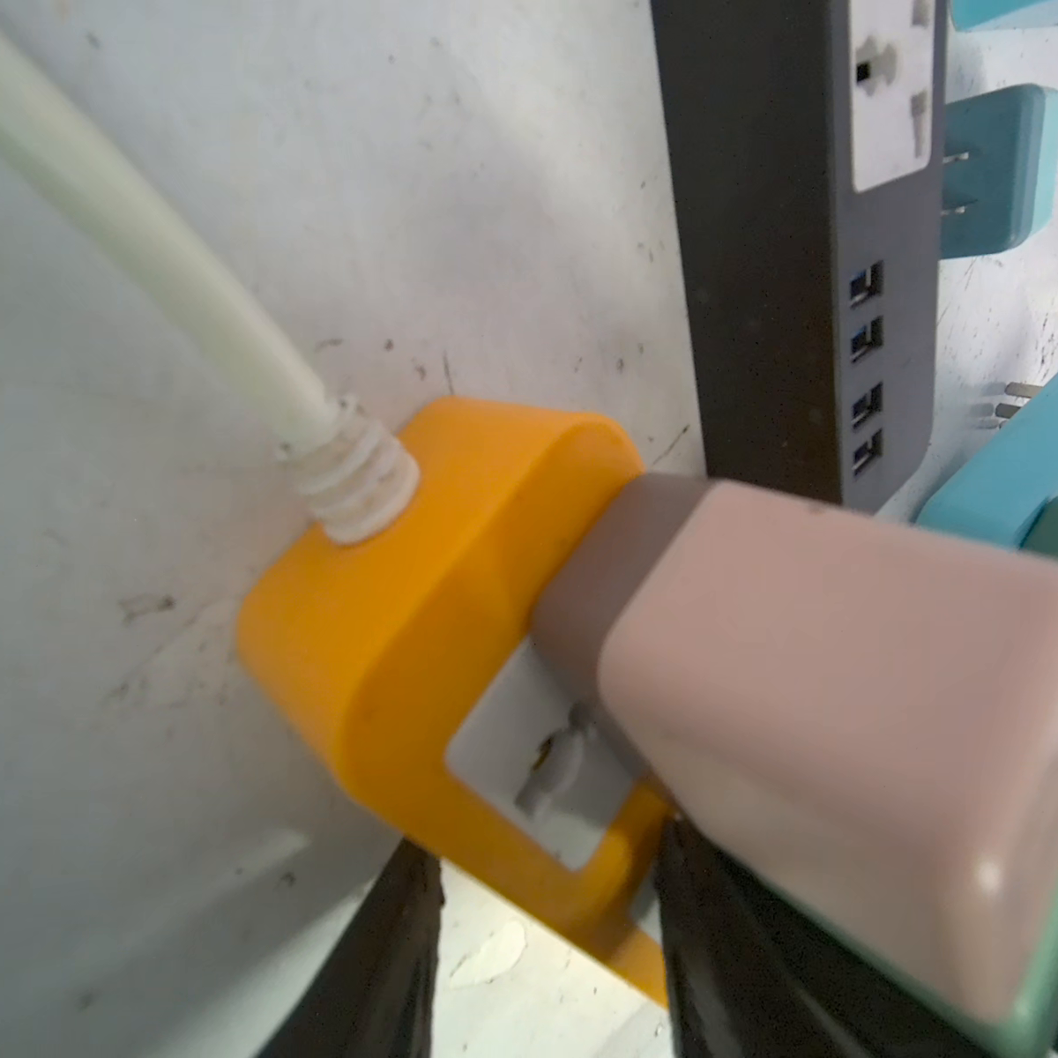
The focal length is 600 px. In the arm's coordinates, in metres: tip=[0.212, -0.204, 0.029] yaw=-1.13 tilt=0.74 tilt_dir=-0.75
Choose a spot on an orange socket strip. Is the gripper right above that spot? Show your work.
Orange socket strip: pixel (420, 587)
Spot straight below the gripper: (549, 865)
Gap right in the picture ≈ -0.025 m
Gap up in the picture ≈ 0.050 m
Picture right, in the arm's axes = (cos(yaw), sin(yaw)) = (cos(-1.13), sin(-1.13)) = (0.427, -0.904)
Picture up, in the arm's axes = (-sin(yaw), cos(yaw)) = (0.904, 0.427)
Move = gap right × picture right + gap up × picture up = -0.025 × (0.427, -0.904) + 0.050 × (0.904, 0.427) = (0.035, 0.044) m
Target = tip + move = (0.212, -0.204) + (0.035, 0.044) = (0.247, -0.160) m
Length of the move = √(0.035² + 0.044²) = 0.056 m
Lined up (within 0.02 m)? 0.056 ≥ 0.02, so no
